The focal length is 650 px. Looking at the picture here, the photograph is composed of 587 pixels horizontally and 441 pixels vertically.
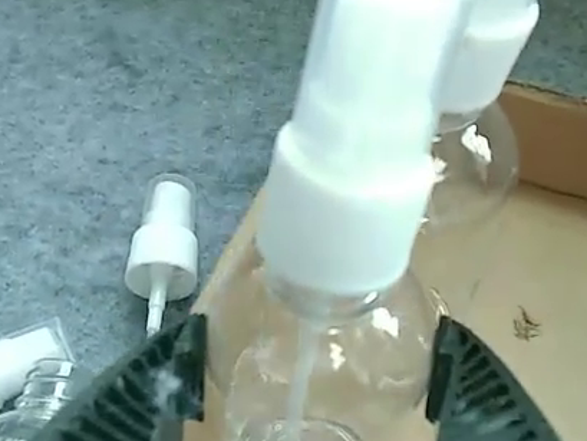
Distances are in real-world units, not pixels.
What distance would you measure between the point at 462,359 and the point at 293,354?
29 mm

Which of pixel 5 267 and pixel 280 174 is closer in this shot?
pixel 280 174

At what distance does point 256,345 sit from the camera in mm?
100

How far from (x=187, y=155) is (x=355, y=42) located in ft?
0.626

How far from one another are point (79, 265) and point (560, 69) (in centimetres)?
20.8

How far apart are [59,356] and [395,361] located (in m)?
0.127

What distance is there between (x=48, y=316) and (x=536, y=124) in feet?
0.576

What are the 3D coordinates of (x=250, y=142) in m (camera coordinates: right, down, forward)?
(-0.017, -0.031, 0.256)

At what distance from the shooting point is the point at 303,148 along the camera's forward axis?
3.12 inches

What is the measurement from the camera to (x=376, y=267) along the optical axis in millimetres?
85

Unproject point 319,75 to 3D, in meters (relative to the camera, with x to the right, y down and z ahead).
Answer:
(0.003, -0.017, 0.075)

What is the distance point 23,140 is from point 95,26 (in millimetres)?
74

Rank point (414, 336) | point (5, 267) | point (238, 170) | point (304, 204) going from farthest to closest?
point (238, 170) → point (5, 267) → point (414, 336) → point (304, 204)

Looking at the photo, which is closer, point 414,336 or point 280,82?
point 414,336

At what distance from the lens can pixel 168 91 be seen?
276 millimetres

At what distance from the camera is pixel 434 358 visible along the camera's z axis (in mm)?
108

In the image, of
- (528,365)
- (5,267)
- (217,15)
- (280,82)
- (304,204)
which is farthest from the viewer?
(217,15)

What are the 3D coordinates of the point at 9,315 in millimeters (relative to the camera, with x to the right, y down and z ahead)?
(-95, 32, 216)

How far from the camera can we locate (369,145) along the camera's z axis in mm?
76

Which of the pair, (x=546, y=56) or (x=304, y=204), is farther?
(x=546, y=56)

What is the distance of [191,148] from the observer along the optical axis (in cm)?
25.6

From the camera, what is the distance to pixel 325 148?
0.254 ft

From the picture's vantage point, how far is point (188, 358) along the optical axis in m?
0.104
